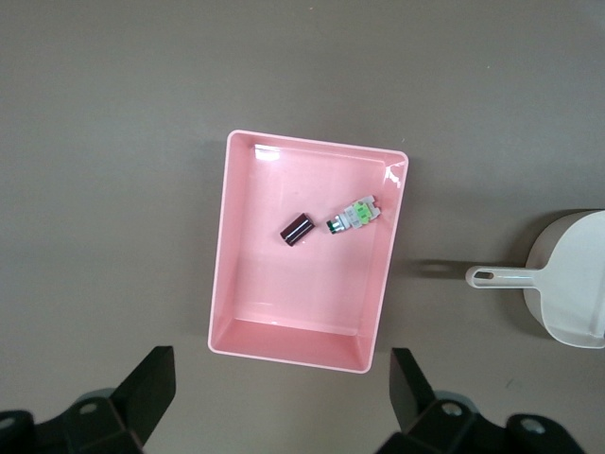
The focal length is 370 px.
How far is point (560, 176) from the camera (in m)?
0.580
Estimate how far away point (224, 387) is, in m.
0.658
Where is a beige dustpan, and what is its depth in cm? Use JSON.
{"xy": [572, 285], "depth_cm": 56.1}
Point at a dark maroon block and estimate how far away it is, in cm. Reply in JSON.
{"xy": [298, 230], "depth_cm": 57.8}
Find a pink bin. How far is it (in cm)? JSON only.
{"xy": [219, 246], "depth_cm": 51.0}
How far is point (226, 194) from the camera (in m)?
0.502
